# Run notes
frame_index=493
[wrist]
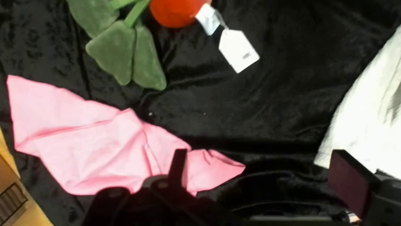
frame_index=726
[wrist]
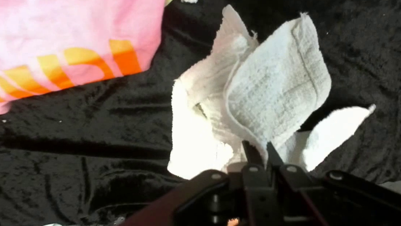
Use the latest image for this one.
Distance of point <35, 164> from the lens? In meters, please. 0.404
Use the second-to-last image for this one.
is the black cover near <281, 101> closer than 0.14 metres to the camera No.
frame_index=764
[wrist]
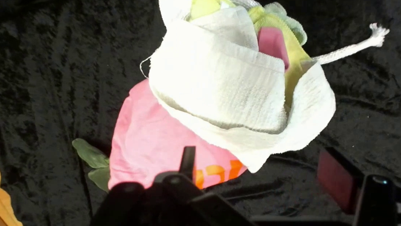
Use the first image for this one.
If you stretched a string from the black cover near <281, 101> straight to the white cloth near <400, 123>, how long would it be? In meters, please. 0.139
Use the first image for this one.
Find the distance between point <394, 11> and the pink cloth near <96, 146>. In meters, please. 0.400
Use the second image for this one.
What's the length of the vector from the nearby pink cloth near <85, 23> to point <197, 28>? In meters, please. 0.116
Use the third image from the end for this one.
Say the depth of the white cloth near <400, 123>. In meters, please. 0.306
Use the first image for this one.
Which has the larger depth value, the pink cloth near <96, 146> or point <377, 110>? pink cloth near <96, 146>
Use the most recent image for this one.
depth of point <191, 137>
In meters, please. 0.371
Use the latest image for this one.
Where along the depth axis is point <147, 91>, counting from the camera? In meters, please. 0.376
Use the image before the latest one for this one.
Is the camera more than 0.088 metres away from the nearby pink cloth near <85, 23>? Yes.
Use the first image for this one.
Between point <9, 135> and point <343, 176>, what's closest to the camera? point <343, 176>
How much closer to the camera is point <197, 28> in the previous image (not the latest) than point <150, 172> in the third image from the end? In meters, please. 0.100
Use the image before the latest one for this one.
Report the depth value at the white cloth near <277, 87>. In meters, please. 0.179
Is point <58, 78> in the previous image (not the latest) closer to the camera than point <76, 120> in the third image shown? Yes.
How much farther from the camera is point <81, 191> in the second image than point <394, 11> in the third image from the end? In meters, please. 0.140
